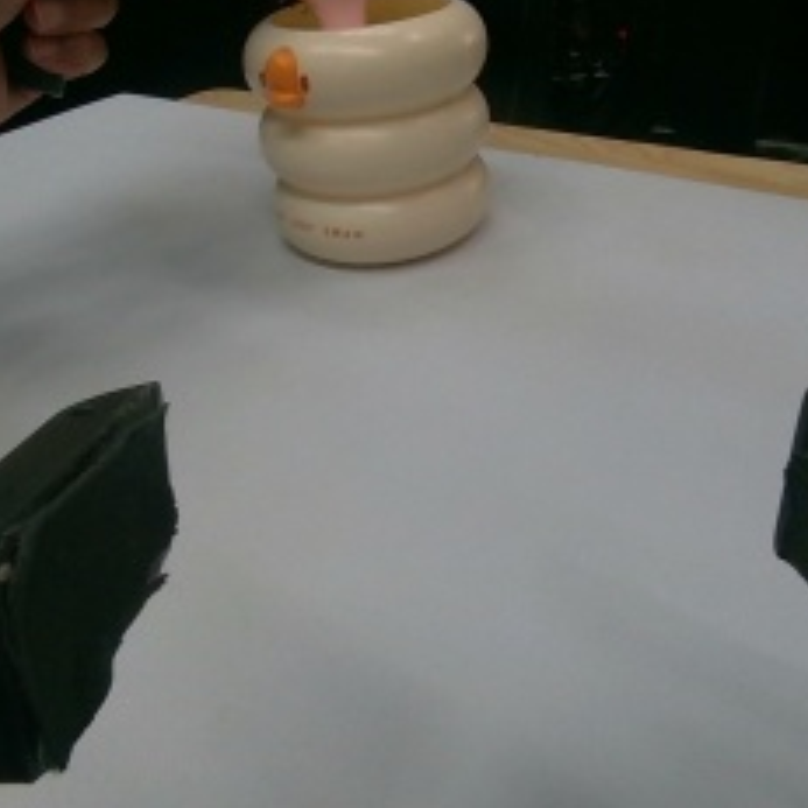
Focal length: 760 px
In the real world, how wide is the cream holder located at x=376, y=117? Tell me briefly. About 9.5 cm, judging by the image.
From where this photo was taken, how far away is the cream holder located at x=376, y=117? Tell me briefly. 29.9 cm, roughly.
